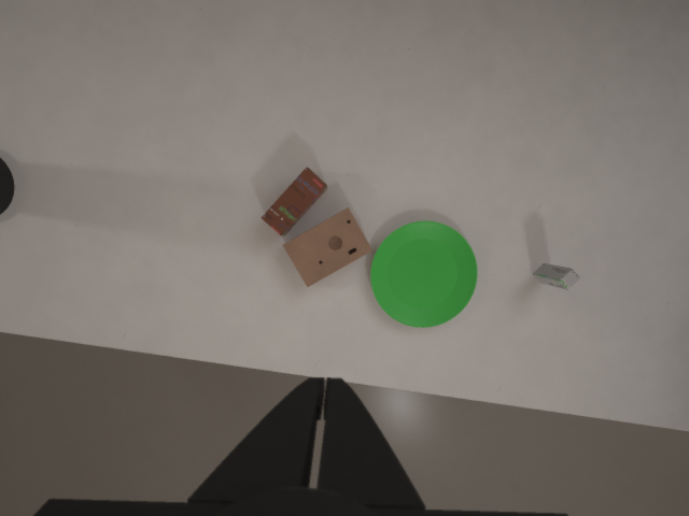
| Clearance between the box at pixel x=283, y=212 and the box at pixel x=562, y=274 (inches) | 11.6 inches |
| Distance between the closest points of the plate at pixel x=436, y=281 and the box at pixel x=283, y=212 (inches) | 3.8 inches |
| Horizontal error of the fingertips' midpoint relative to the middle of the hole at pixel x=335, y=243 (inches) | 2.2 inches |
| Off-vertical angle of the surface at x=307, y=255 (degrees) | 90 deg |
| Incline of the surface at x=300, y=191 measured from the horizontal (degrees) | 0 deg |
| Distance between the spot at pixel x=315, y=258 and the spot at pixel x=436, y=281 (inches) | 6.4 inches |
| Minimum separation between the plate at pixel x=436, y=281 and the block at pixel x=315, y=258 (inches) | 0.3 inches |
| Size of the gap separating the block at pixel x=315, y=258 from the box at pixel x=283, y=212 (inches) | 0.4 inches |
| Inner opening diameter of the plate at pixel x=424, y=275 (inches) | 5.4 inches |
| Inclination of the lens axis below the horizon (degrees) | 84 deg |
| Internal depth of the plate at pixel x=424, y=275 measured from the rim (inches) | 0.3 inches |
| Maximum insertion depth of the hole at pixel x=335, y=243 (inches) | 0.3 inches |
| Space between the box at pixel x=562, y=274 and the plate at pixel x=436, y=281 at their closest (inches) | 3.1 inches |
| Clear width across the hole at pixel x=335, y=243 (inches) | 0.7 inches |
